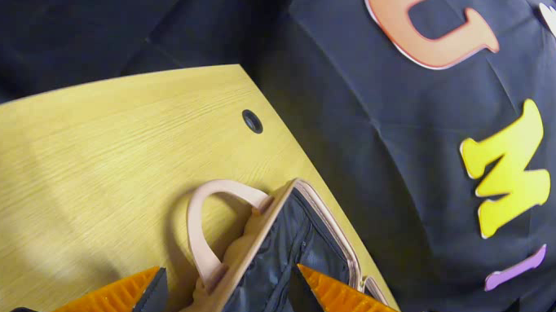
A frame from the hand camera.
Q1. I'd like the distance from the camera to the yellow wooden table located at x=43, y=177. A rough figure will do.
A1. The estimated depth of the yellow wooden table located at x=43, y=177 from the camera is 0.12 m.

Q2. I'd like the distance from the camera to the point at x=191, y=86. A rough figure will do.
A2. The estimated depth of the point at x=191, y=86 from the camera is 0.34 m.

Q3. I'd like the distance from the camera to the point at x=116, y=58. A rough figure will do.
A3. The estimated depth of the point at x=116, y=58 from the camera is 0.47 m.

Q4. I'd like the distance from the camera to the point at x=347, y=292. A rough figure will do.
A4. The estimated depth of the point at x=347, y=292 from the camera is 0.11 m.

